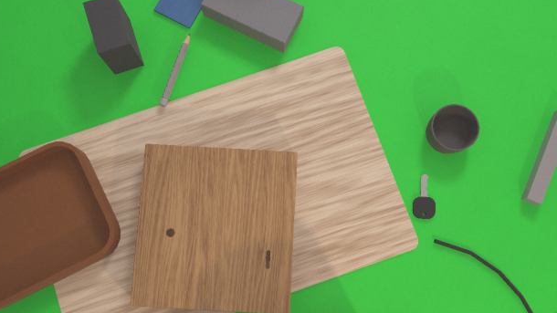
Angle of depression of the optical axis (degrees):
77
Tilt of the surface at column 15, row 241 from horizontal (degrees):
0
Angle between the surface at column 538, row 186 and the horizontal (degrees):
1
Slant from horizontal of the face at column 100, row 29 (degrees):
0
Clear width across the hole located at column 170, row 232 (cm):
0.9
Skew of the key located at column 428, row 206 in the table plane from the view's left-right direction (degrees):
86
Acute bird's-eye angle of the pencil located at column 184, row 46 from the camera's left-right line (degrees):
72
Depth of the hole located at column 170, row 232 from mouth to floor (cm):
0.8
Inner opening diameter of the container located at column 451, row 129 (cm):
4.7
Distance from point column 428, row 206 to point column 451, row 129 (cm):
9.0
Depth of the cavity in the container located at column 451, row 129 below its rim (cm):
2.1
